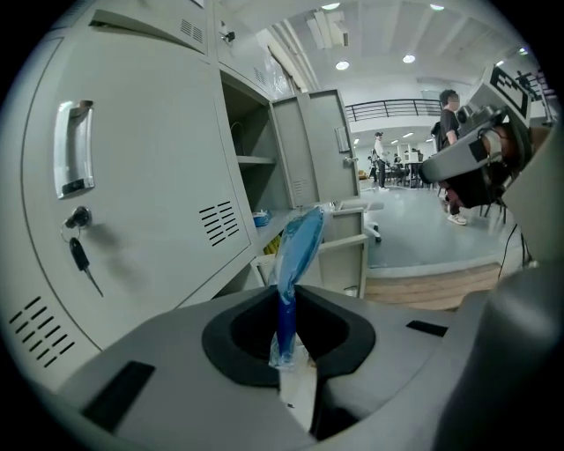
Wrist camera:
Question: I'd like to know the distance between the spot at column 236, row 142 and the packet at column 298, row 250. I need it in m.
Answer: 0.652m.

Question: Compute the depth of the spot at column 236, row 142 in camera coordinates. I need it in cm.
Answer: 55.5cm.

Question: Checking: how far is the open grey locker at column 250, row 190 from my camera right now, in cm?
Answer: 62.7cm.

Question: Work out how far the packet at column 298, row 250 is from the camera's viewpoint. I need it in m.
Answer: 0.103m.

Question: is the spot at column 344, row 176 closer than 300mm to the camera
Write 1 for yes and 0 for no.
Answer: 0

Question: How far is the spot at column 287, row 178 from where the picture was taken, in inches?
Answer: 18.9in.

